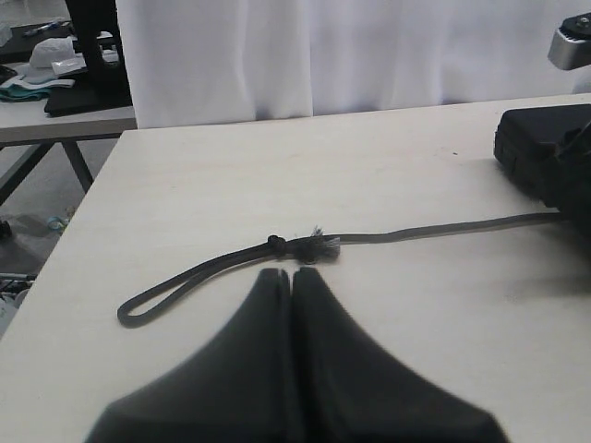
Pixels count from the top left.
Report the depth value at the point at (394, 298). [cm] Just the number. 35.5
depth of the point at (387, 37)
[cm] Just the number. 61.7
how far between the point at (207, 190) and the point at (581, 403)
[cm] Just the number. 37.7
